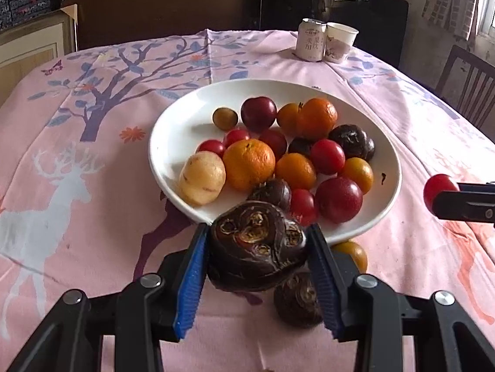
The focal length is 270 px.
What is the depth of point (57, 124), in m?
0.30
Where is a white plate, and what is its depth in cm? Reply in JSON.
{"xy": [185, 123], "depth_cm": 29.4}
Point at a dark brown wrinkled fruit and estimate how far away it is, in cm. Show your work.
Position in the image: (257, 246)
Opposite edges: (210, 246), (305, 246)
Apparent span = 305 - 210 = 95 px
Real span: about 3.9 cm
Distance from the camera = focal length * real span / apparent span = 270 * 3.9 / 95 = 11.1 cm
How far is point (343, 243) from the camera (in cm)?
18.0
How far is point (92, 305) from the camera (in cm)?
6.5
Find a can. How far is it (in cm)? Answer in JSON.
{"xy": [311, 31], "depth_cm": 51.9}
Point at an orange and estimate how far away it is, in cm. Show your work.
Position in the image: (294, 169)
Opposite edges: (280, 158), (314, 185)
Apparent span = sqrt((314 - 280)^2 + (185 - 158)^2) = 43 px
Real span: about 3.7 cm
Distance from the camera = focal length * real span / apparent span = 270 * 3.7 / 43 = 23.2 cm
